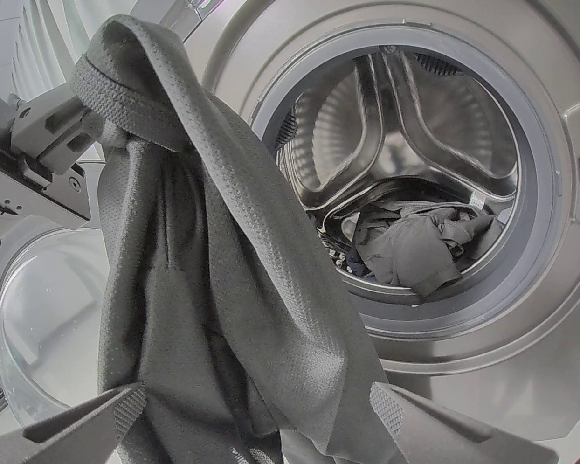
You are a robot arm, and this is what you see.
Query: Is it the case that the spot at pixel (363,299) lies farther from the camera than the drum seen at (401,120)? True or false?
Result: false
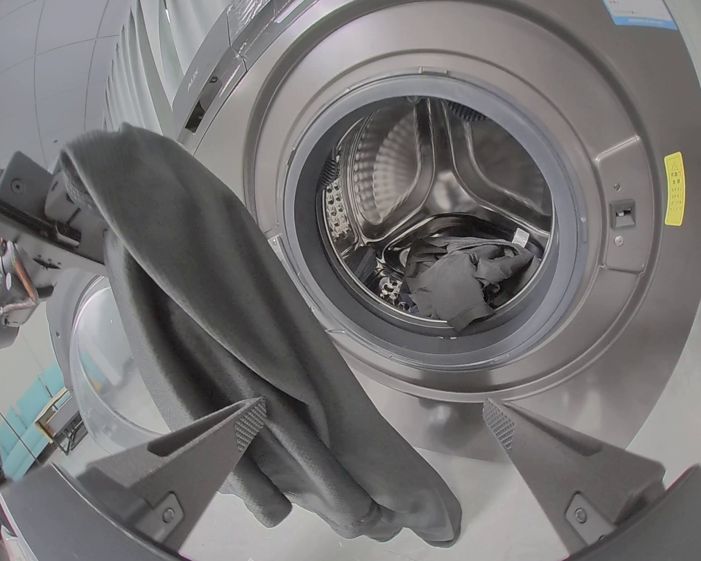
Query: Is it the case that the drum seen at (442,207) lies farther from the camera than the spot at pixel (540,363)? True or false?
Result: true
